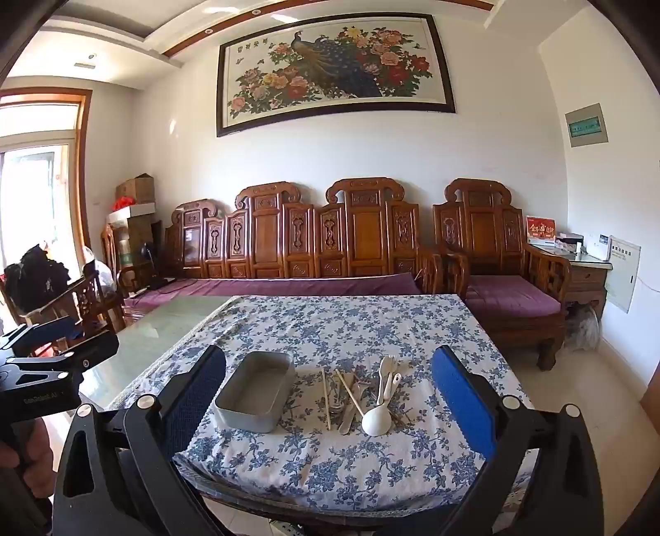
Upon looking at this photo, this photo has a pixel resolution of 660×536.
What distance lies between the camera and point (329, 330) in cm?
78.5

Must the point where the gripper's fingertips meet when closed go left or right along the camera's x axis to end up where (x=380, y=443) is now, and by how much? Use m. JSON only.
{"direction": "right", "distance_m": 0.089}

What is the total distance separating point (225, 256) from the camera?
183.6cm

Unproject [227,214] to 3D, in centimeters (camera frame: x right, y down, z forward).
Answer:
(-78.8, -49.5, 182.1)

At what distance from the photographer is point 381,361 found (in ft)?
2.00

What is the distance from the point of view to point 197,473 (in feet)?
1.07

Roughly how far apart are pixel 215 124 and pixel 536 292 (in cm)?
255.9

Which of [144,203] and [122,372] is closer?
[122,372]

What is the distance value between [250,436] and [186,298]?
3.143 feet

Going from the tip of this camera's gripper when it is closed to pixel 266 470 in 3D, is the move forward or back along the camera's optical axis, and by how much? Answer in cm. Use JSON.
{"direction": "forward", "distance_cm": 19.2}

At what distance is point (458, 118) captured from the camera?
134.2 centimetres

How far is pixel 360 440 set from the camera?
1.257ft

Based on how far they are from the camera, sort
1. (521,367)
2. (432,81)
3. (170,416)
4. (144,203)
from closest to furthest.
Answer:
1. (170,416)
2. (521,367)
3. (432,81)
4. (144,203)

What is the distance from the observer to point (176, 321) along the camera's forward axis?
0.88 m

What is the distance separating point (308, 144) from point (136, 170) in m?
1.89

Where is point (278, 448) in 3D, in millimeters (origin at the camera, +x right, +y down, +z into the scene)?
(-88, 301, 369)

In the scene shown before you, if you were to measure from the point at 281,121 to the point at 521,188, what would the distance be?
182.4cm

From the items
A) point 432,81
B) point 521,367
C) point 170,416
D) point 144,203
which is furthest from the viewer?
point 144,203

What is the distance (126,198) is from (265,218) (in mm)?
1428

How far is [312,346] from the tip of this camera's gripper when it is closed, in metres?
0.59

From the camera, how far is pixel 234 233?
1.81m

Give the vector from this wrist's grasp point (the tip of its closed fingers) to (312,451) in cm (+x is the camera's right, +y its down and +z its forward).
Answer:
(-2.8, 26.1, 23.4)

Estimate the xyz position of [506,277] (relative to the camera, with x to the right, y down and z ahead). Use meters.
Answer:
(1.158, -0.007, 1.362)

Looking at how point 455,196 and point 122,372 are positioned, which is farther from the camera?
point 455,196

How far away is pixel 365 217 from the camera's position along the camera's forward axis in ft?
5.29

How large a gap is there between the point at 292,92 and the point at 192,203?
1196 mm
